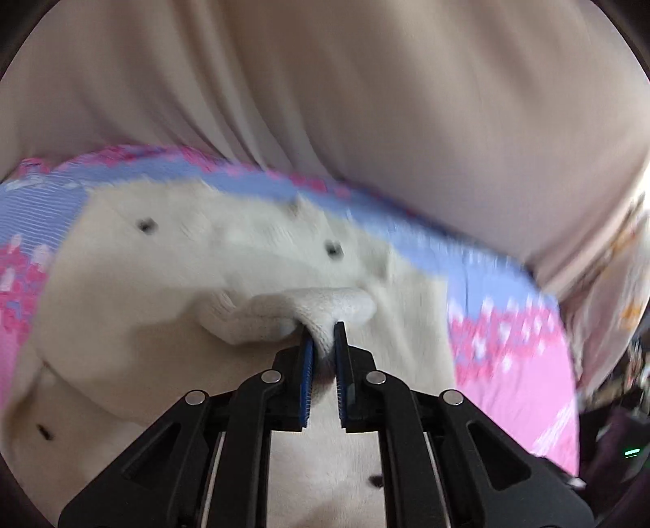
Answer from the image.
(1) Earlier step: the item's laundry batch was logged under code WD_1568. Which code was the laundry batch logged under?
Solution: WD_1568
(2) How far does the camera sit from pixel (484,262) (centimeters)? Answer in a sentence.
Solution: The photo places pixel (484,262) at a depth of 41.4 centimetres.
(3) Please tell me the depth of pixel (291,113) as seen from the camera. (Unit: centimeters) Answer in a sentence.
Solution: Along the camera's viewing axis, pixel (291,113) is 29.2 centimetres out.
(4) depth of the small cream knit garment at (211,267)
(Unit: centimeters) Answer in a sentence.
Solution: From the viewpoint of this photo, the small cream knit garment at (211,267) is 22.7 centimetres away.
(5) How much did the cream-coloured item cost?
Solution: Can't tell from the photo
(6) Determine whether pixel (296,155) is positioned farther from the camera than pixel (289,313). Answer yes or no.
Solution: yes
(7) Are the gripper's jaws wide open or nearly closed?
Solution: Nearly closed
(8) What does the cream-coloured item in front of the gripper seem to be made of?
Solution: Soft fabric
